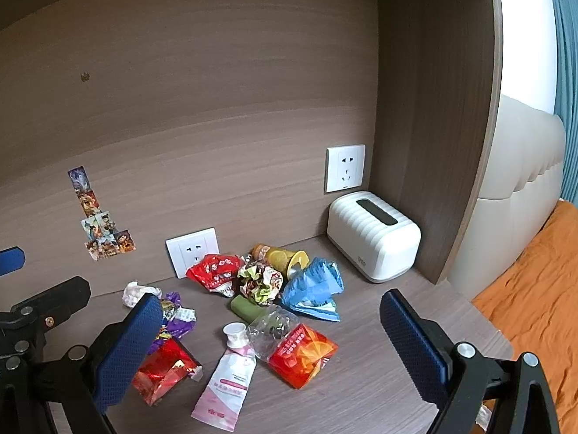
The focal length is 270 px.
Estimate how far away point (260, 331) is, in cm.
33.7
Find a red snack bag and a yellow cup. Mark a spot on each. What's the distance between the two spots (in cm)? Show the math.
Red snack bag: pixel (213, 271), depth ≈ 41.3 cm
Yellow cup: pixel (285, 260), depth ≈ 43.2 cm
Gap in the image plane ≈ 11.6 cm
Depth gap = 43.2 - 41.3 = 1.9 cm
Total distance = √(gap in the image plane² + depth gap²) = √(11.6² + 1.9²) = 11.8 cm
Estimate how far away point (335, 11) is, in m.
0.326
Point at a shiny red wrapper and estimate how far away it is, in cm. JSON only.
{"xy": [164, 372], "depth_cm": 27.8}
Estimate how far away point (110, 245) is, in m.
0.388
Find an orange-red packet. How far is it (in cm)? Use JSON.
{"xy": [300, 354], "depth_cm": 28.7}
